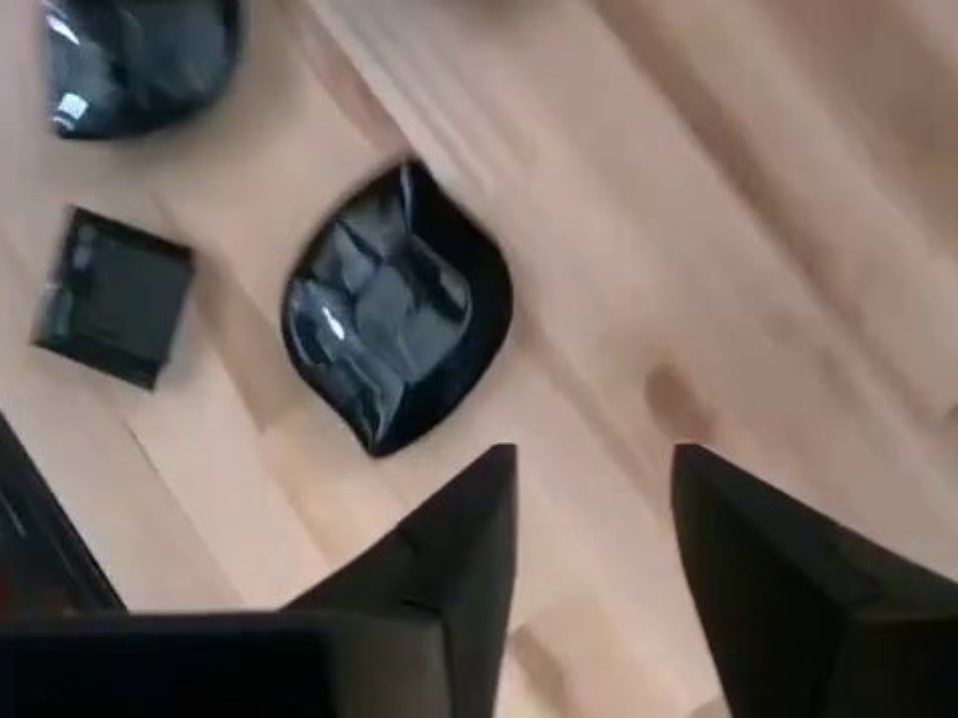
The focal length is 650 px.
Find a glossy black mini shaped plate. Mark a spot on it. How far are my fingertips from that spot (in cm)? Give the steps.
Where the fingertips would meet: pixel (604, 466), depth: about 10.9 cm
Glossy black mini shaped plate: pixel (397, 298), depth: about 23.9 cm
Forward = object depth - fingertip depth = 23.9 - 10.9 = 13.0 cm
Right of the fingertips: about -6.3 cm
Down from the fingertips: about -3.9 cm
Distance = sqrt(forward^2 + right^2 + down^2) = sqrt(13.0^2 + (-6.3)^2 + (-3.9)^2) = 15.0 cm
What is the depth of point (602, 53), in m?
0.251
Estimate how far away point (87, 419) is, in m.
0.292
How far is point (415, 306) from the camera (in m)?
0.238
